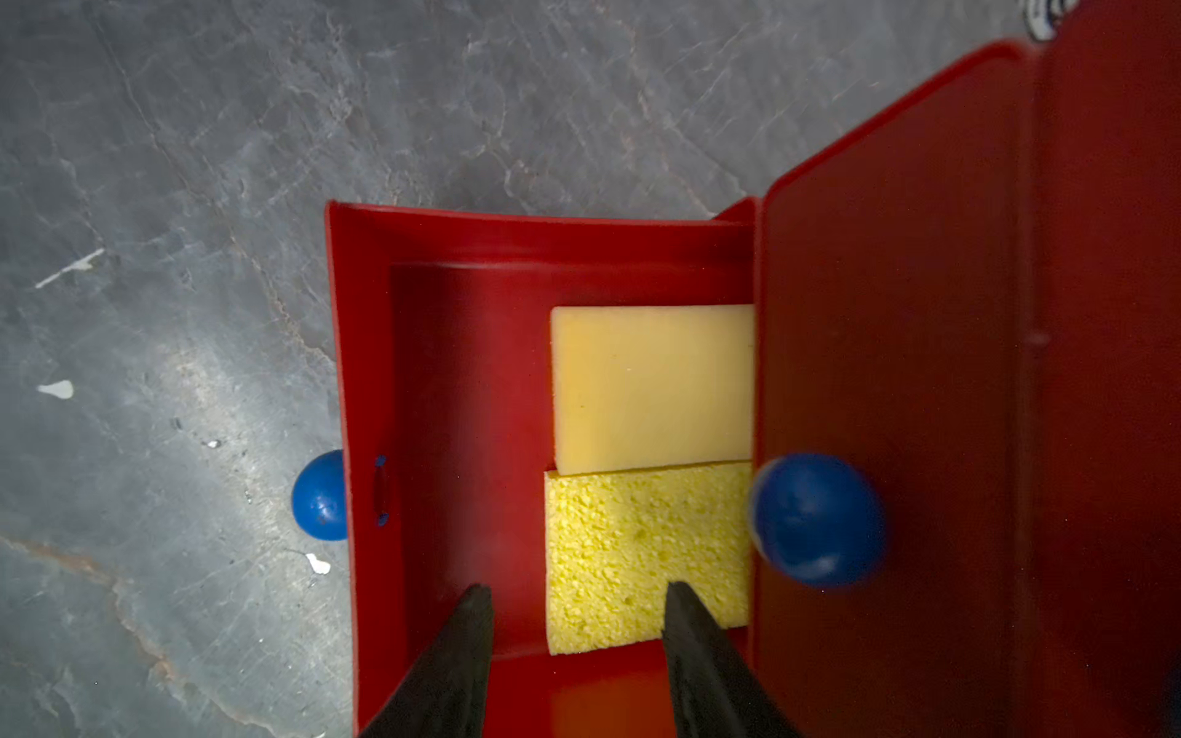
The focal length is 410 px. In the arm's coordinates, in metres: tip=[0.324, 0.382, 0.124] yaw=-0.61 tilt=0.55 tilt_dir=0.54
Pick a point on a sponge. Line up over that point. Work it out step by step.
Sponge: pixel (638, 549)
Spot straight below the gripper: (526, 486)
Gap right in the image ~ 0.051 m
Gap up in the image ~ -0.026 m
Image right, in the arm's axes = (cos(yaw), sin(yaw)) = (cos(-0.61), sin(-0.61)) = (0.820, -0.573)
Image up, in the arm's axes = (-sin(yaw), cos(yaw)) = (0.573, 0.820)
Move = gap right * image right + gap up * image up = 0.051 * (0.820, -0.573) + (-0.026) * (0.573, 0.820) = (0.027, -0.051) m
Goal = tip + move = (0.324, 0.382) + (0.027, -0.051) = (0.351, 0.331) m
Distance to move = sqrt(0.027**2 + (-0.051)**2) = 0.058 m
Already lined up (within 0.02 m)? 0.058 >= 0.02, so no
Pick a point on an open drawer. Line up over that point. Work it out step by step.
Open drawer: pixel (448, 383)
Spot straight below the gripper: (526, 486)
Gap right in the image ~ -0.037 m
Gap up in the image ~ 0.046 m
Image right, in the arm's axes = (cos(yaw), sin(yaw)) = (cos(-0.61), sin(-0.61)) = (0.820, -0.573)
Image up, in the arm's axes = (-sin(yaw), cos(yaw)) = (0.573, 0.820)
Move = gap right * image right + gap up * image up = -0.037 * (0.820, -0.573) + 0.046 * (0.573, 0.820) = (-0.004, 0.059) m
Goal = tip + move = (0.324, 0.382) + (-0.004, 0.059) = (0.320, 0.441) m
Distance to move = sqrt((-0.004)**2 + 0.059**2) = 0.059 m
Already lined up (within 0.02 m)? 0.059 >= 0.02, so no
